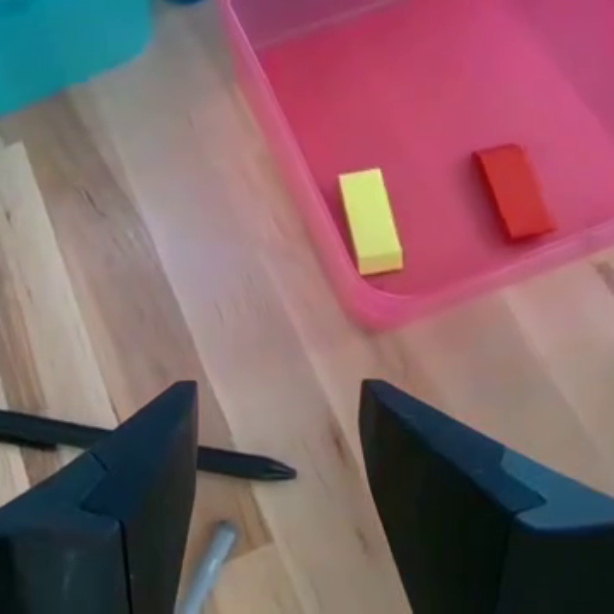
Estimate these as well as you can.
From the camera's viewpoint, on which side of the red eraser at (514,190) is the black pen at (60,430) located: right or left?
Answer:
Left
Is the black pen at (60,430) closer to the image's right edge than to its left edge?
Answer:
No
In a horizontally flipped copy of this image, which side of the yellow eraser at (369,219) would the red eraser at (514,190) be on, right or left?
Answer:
Left
